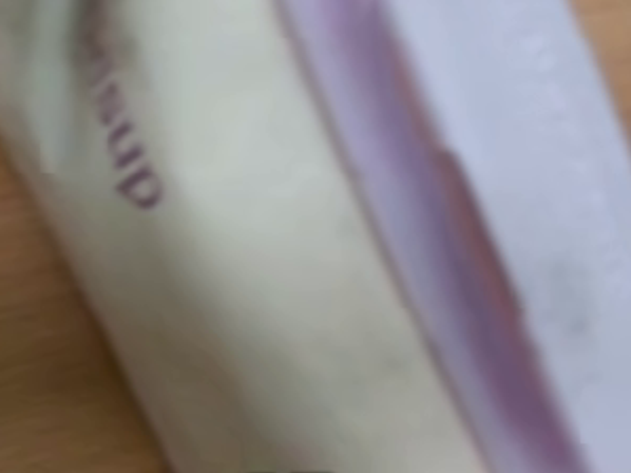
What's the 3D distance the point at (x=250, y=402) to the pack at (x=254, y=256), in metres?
0.025 m

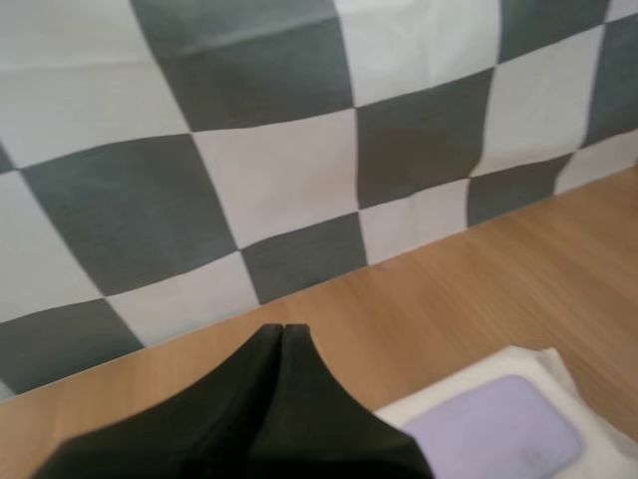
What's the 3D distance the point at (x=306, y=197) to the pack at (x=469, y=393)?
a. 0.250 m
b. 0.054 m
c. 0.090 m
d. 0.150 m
a

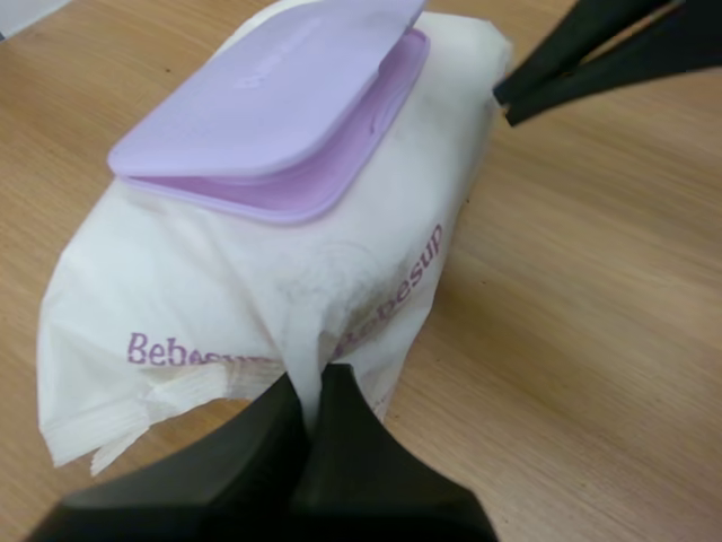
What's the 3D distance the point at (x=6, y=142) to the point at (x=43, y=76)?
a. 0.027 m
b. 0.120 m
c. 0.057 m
c

